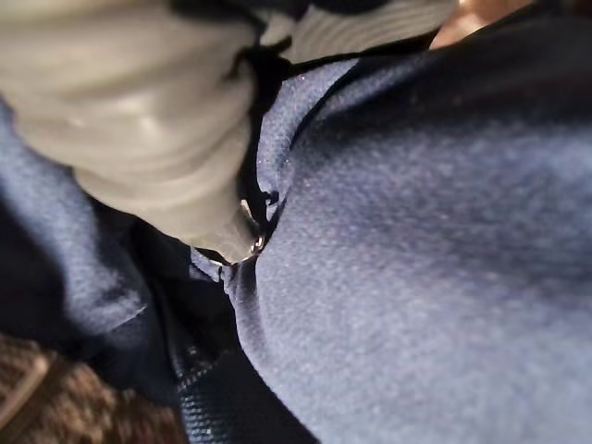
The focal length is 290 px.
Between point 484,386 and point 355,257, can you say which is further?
point 355,257

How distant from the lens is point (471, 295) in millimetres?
47

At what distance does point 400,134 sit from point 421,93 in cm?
1.1

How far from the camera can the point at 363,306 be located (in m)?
0.06

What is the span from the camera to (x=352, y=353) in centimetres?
6.4

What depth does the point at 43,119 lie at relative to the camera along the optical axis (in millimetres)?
53

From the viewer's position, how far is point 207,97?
0.05 metres

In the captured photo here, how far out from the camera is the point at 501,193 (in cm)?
4.8

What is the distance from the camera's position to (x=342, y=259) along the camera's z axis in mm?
66

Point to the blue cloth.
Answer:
(417, 232)

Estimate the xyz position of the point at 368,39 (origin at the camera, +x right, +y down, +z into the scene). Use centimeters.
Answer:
(2.0, -4.6, 6.9)

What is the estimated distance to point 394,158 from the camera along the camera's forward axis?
0.06 meters

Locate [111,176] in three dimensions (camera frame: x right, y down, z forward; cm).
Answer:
(-3.6, -1.3, 6.2)

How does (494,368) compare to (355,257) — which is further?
(355,257)

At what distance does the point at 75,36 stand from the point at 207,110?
2.1cm

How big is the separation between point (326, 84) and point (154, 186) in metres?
0.05

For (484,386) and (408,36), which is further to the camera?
(408,36)
